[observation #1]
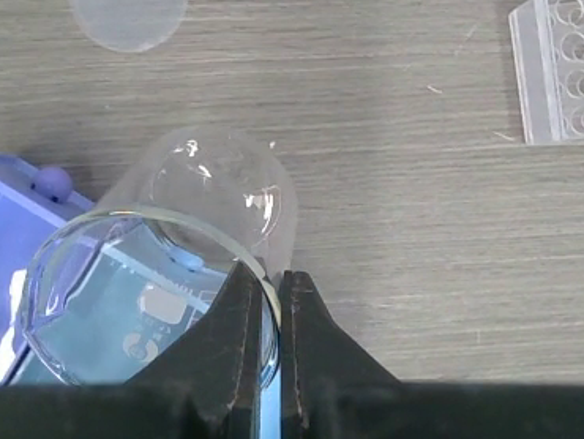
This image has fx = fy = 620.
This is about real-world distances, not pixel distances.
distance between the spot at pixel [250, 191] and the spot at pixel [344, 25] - 186 millimetres
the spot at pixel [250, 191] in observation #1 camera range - 188 millimetres
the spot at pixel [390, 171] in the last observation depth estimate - 348 millimetres
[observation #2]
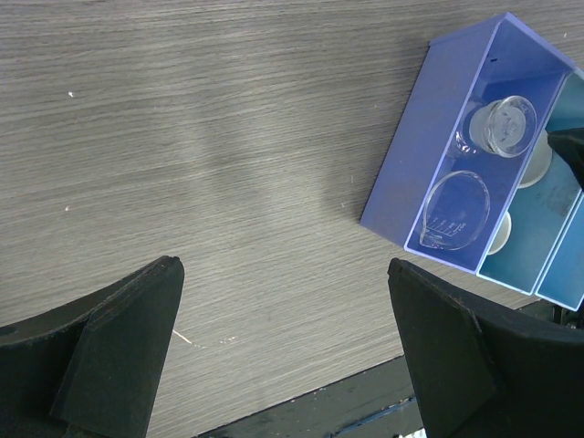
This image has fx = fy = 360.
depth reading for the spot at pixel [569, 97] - 286 millimetres
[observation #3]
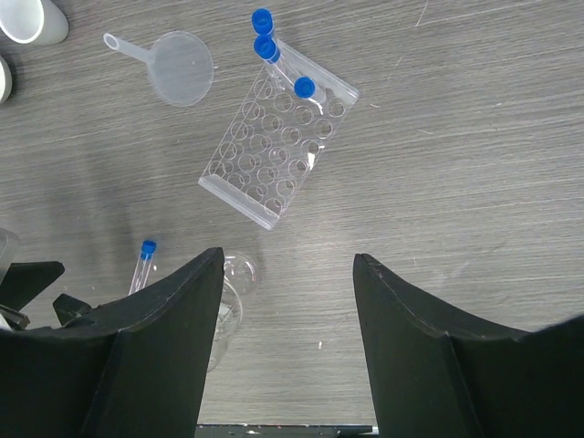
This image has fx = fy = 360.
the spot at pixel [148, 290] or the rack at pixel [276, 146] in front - the spot at pixel [148, 290]
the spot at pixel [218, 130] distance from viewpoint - 327 millimetres
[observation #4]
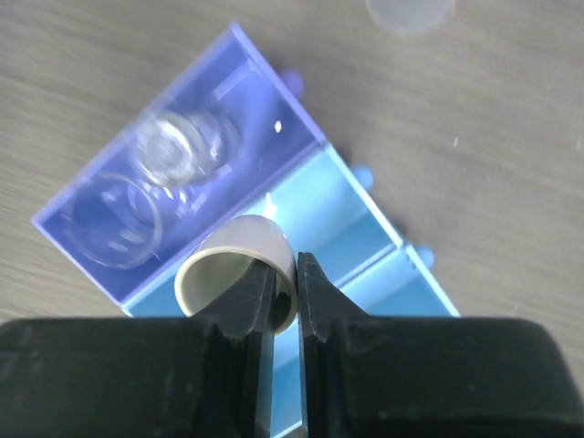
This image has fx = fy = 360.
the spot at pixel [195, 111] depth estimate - 242 millimetres
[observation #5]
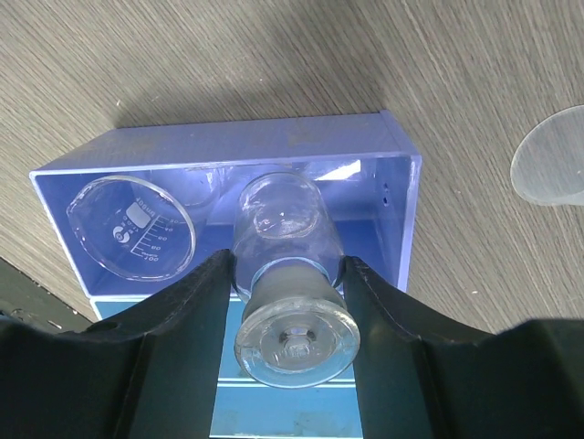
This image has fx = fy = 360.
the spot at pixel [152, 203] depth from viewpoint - 227 millimetres
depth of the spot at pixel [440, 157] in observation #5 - 216 millimetres
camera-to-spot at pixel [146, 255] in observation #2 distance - 260 millimetres
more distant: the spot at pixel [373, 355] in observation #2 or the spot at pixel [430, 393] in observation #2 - the spot at pixel [373, 355] in observation #2
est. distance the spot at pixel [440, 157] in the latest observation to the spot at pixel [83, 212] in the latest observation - 198 millimetres
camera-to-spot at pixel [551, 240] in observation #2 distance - 300 millimetres
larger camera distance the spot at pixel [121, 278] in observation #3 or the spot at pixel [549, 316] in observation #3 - the spot at pixel [121, 278] in observation #3
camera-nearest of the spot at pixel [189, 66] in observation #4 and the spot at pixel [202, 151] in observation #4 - the spot at pixel [202, 151] in observation #4
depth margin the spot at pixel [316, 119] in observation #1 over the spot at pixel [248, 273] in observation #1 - 203 millimetres
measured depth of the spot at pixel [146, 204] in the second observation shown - 252 millimetres
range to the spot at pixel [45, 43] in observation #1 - 332 millimetres
